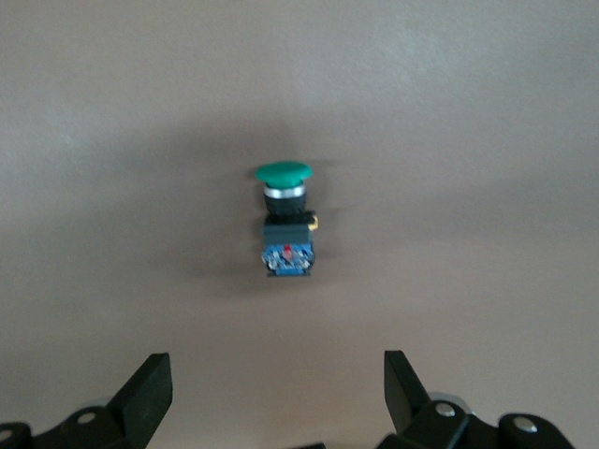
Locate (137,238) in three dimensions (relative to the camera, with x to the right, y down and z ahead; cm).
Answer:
(-13.0, 1.0, 28.5)

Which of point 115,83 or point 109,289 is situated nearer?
point 115,83

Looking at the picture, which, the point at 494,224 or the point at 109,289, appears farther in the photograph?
the point at 109,289

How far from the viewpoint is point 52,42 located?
0.24 meters

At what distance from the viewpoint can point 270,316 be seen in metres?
0.30

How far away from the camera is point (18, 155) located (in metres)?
0.27

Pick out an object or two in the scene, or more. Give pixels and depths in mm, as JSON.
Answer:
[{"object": "button", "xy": [285, 221], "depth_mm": 251}]

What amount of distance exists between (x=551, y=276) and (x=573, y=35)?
0.17 meters

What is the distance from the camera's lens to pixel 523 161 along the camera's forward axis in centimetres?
25.7

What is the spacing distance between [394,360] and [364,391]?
0.706 ft

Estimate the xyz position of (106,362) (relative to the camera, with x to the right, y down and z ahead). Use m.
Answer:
(-0.177, 0.123, 0.324)

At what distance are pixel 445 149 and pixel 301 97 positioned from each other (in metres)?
0.11

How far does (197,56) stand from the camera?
9.50 inches

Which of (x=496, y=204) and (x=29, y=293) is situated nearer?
(x=496, y=204)

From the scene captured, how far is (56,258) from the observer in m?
0.29

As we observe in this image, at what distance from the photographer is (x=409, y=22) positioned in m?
0.23

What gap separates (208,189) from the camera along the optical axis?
0.27m

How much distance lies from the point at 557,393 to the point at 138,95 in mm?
425
